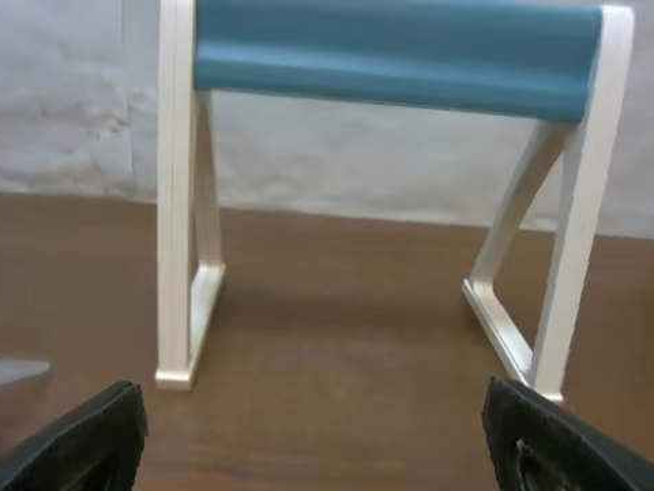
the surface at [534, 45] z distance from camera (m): 0.292
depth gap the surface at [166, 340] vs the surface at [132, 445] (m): 0.237
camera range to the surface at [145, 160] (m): 0.600
